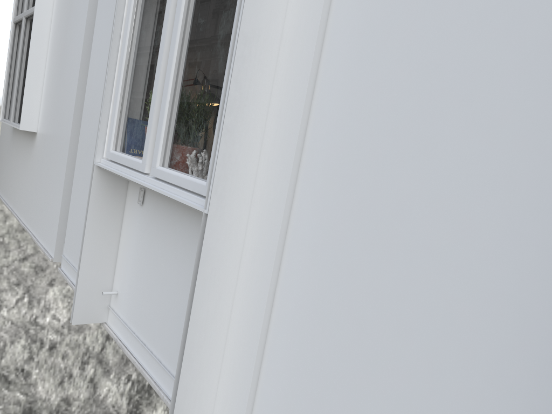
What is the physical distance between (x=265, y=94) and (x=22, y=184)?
3618 mm

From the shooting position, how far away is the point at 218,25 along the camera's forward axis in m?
1.55

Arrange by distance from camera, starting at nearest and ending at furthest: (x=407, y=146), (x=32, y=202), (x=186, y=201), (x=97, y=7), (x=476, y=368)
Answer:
(x=476, y=368), (x=407, y=146), (x=186, y=201), (x=97, y=7), (x=32, y=202)

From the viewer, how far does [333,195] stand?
125 centimetres

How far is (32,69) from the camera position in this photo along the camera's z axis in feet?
12.6

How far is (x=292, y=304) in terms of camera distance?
1.34 meters

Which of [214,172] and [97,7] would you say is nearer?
[214,172]

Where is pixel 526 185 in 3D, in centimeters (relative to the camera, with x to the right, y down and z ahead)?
(46, -4, 87)

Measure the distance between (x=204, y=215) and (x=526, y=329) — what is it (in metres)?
0.89

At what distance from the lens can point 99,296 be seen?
2374 mm

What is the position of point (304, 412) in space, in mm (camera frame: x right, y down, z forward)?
(75, 551, 1273)

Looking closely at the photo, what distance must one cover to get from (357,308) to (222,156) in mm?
576

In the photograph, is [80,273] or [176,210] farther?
[80,273]

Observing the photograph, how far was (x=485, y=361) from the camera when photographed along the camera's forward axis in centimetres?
90

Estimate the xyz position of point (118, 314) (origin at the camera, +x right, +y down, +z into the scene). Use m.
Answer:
(-0.76, 0.53, 2.32)

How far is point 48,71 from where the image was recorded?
3.83m

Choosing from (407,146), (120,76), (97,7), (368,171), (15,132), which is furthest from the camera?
(15,132)

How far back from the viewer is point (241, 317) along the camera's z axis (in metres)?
1.48

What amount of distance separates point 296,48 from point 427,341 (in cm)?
86

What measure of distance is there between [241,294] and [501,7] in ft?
3.36

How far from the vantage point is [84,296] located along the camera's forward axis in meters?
2.33

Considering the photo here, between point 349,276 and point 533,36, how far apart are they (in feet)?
2.12

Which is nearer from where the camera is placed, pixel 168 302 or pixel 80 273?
pixel 168 302
